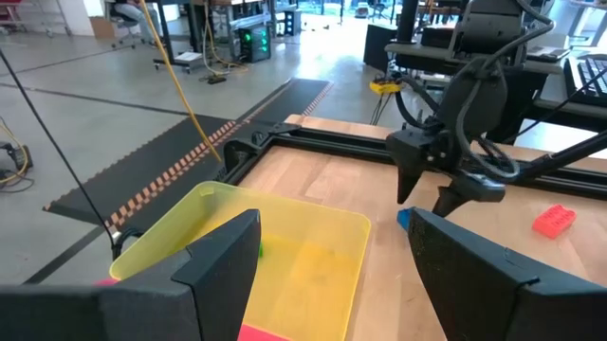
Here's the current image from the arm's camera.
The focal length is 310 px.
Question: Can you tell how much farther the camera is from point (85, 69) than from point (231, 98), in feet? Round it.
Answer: 3ft

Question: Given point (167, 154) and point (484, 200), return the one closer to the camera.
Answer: point (484, 200)

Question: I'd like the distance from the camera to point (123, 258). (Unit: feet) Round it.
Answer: 1ft

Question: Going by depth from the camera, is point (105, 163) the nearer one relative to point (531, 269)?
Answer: no

